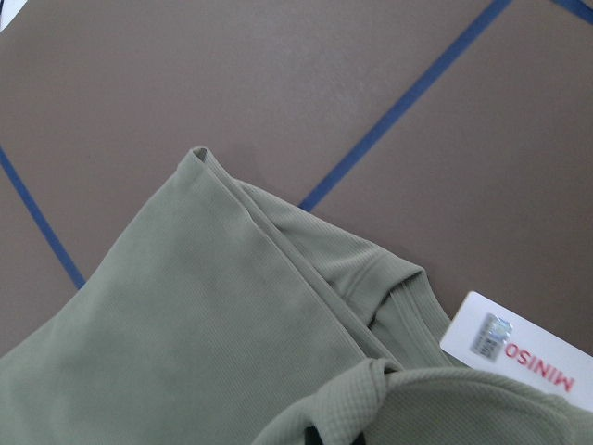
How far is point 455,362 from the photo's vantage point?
0.832ft

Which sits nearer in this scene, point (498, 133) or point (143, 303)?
point (498, 133)

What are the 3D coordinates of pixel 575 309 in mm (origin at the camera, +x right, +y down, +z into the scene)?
(157, 50, 241)

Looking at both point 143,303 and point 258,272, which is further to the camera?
point 143,303

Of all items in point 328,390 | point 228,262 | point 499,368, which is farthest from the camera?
point 228,262

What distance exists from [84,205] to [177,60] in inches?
5.94

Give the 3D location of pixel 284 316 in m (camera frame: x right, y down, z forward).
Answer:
(-0.009, 0.065, 0.291)

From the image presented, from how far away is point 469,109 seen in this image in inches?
11.15

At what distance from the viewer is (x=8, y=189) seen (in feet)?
1.360

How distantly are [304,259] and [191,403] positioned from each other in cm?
13.0

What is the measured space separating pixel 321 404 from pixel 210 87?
0.279 metres

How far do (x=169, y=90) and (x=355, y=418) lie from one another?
12.37 inches

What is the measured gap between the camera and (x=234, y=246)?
1.020ft

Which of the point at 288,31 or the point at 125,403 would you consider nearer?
the point at 125,403

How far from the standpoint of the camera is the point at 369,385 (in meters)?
0.160

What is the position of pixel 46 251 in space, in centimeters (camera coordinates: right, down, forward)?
(-22.4, 2.7, 38.2)

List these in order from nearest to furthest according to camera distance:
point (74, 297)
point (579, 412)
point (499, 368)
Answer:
point (579, 412), point (499, 368), point (74, 297)

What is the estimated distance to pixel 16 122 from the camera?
430mm

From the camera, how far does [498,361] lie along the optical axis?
24.7 centimetres

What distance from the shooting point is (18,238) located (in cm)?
39.6

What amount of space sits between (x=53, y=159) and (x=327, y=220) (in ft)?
0.907

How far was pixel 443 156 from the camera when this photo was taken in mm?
283

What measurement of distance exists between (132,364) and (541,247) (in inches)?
11.60
